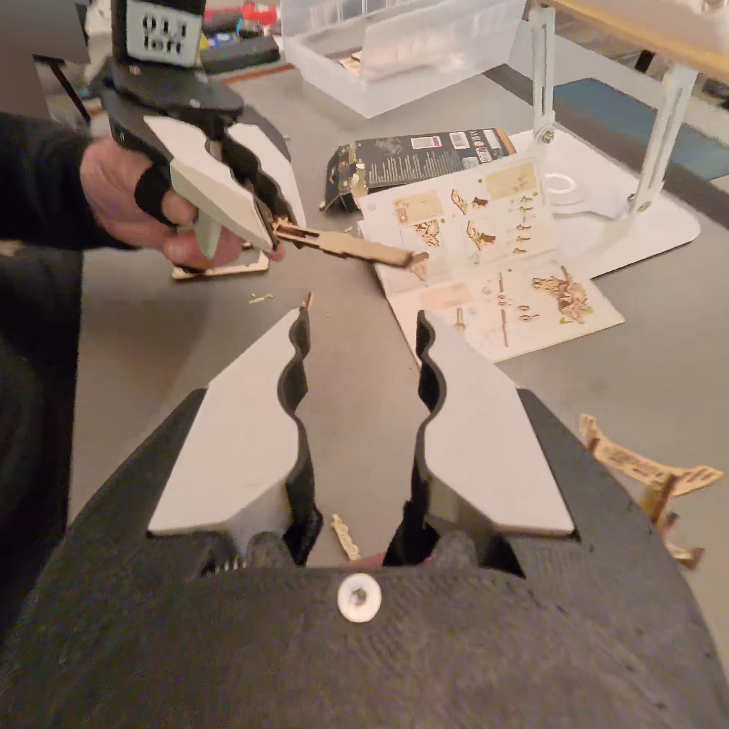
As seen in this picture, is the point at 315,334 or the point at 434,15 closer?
the point at 315,334

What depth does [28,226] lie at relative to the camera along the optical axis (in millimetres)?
264

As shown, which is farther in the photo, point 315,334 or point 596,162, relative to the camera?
point 596,162

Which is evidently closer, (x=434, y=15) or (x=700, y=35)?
(x=700, y=35)

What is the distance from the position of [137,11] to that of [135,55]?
0.024 m

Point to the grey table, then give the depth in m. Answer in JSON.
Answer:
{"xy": [211, 335], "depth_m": 0.307}

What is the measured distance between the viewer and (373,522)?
0.224 metres

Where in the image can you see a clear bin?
(380, 34)

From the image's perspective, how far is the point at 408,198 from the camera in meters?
0.300

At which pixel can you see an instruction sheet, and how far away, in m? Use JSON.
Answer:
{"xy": [493, 269], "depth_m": 0.314}

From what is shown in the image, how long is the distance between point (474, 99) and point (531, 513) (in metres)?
0.594

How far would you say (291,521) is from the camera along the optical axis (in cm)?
7.7

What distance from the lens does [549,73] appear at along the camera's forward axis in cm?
33.6

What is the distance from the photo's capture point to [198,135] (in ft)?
0.636

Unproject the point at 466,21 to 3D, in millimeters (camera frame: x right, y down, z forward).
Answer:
(133, -446, 449)

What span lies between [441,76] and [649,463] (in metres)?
0.558

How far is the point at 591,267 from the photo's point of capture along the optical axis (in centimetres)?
31.2

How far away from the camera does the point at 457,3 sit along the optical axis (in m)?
0.420

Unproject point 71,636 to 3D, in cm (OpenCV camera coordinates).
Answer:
(-3.9, 3.6, 5.1)

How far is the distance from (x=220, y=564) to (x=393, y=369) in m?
0.221
